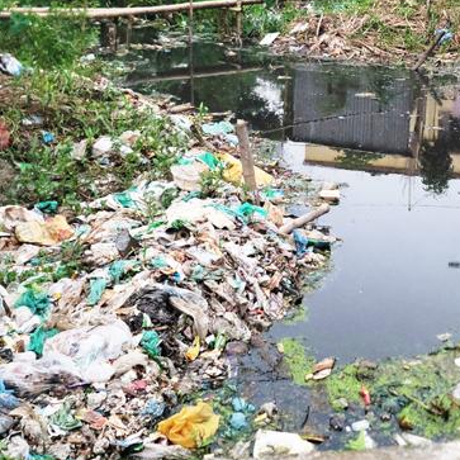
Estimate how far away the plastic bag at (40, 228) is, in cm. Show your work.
Edges: (15, 236), (72, 228)
True span ~ 35.2 cm
Span in the image = sqrt((72 - 15)**2 + (236 - 228)**2) = 58 px
Focal length ~ 930 px
Depth = focal length * true span / span in the image = 930 * 35.2 / 58 = 564.4 cm
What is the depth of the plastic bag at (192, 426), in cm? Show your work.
Edges: (169, 442), (216, 412)
True span ~ 23.1 cm
Span in the image = sqrt((216 - 169)**2 + (442 - 412)**2) = 56 px
Depth = focal length * true span / span in the image = 930 * 23.1 / 56 = 383.6 cm
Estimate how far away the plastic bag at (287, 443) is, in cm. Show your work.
Edges: (252, 445), (315, 445)
True span ~ 25.2 cm
Span in the image = 315 - 252 = 63 px
Depth = focal length * true span / span in the image = 930 * 25.2 / 63 = 372.0 cm
